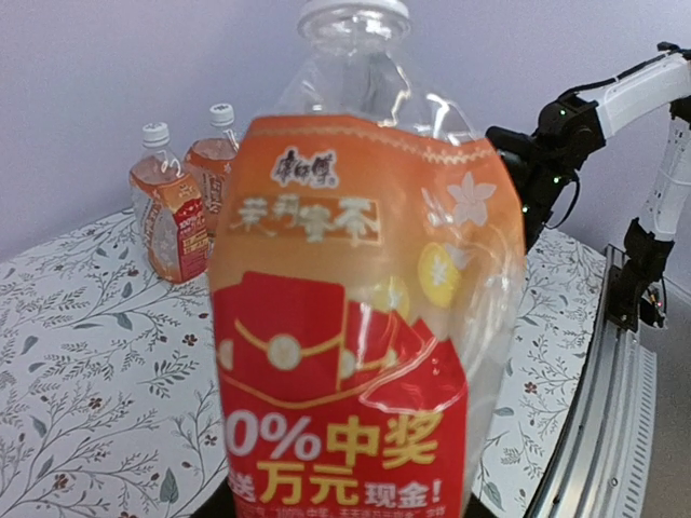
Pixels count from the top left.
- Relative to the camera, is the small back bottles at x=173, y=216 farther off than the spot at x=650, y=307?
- Nope
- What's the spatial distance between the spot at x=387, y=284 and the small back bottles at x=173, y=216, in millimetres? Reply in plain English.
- A straight line from the spot at x=387, y=284 to the small back bottles at x=173, y=216 would be 375 mm long.
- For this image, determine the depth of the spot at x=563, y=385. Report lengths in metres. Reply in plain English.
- The camera is separated from the spot at x=563, y=385 by 0.382 m.
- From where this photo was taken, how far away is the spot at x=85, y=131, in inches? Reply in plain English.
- The spot at x=85, y=131 sits 18.2 in from the camera.
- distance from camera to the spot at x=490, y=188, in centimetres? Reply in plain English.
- Seen from the camera, the spot at x=490, y=188 lies at a depth of 6.2 cm.
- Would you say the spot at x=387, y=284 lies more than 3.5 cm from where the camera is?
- Yep
